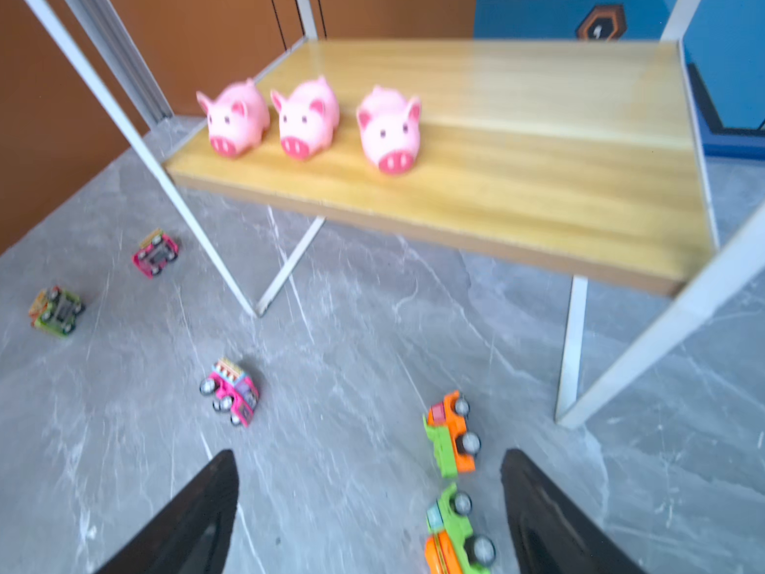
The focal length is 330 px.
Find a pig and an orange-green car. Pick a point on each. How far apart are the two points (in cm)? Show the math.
Pig: pixel (238, 112), depth ≈ 19.5 cm
Orange-green car: pixel (456, 444), depth ≈ 22.1 cm
Gap in the image plane ≈ 23.8 cm
Depth gap = 22.1 − 19.5 = 2.6 cm
Total distance = √(gap in the image plane² + depth gap²) = √(23.8² + 2.6²) = 23.9 cm
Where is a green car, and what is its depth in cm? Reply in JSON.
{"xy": [58, 306], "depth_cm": 35.4}
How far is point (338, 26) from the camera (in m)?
0.45
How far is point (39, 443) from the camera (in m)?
0.29
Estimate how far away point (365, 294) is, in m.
0.33
